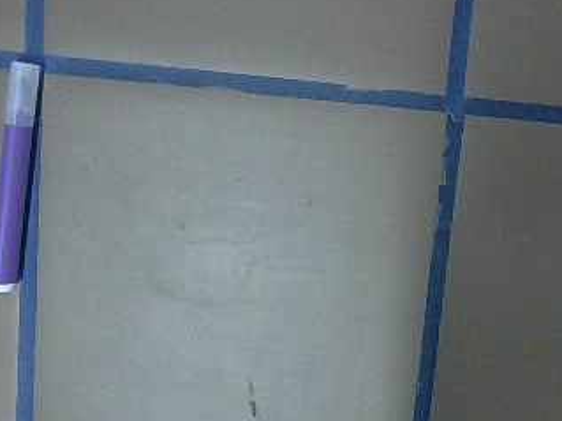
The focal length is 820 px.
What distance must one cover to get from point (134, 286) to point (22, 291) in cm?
6.8

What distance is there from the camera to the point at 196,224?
49.2 centimetres

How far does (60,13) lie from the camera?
485mm

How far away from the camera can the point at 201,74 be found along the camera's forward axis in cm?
47.9

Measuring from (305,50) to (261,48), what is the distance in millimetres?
25

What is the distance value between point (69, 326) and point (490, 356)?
0.255 m

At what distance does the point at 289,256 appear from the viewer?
1.600 feet

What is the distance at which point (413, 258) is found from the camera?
1.569 feet

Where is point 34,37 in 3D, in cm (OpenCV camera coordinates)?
(-13.8, -9.7, 48.9)

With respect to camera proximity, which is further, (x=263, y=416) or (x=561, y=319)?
(x=263, y=416)

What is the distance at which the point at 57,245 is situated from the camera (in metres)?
0.505

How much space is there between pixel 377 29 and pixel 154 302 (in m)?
0.208

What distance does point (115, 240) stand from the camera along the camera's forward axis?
50.0cm

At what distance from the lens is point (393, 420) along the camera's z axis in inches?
19.44

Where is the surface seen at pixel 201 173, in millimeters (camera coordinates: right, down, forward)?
(-45, -21, 487)

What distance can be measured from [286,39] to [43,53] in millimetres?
138

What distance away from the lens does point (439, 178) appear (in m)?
0.470

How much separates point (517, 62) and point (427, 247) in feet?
0.388

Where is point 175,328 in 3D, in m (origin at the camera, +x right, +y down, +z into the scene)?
(-0.063, 0.071, 0.503)
